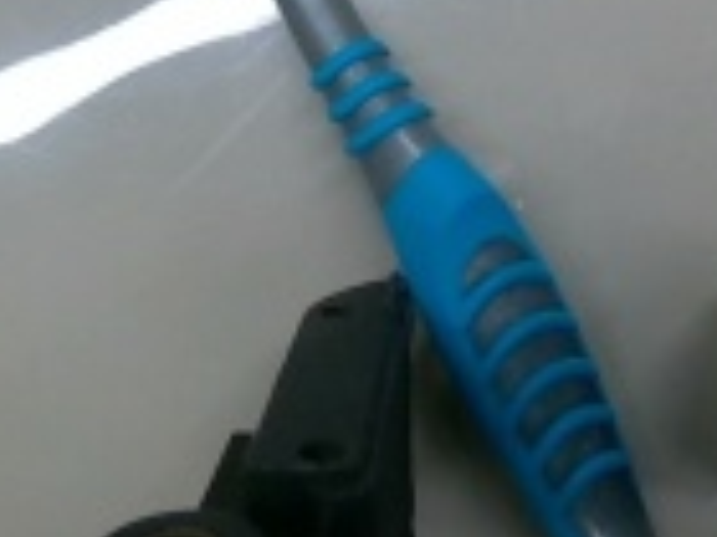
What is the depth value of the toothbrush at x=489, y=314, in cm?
9.4cm
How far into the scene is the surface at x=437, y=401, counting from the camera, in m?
0.104m
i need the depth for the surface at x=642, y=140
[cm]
11.2cm
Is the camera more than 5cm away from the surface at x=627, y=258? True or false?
true
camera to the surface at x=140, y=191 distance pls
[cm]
11.9cm
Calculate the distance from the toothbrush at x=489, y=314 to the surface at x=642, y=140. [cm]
3.1cm
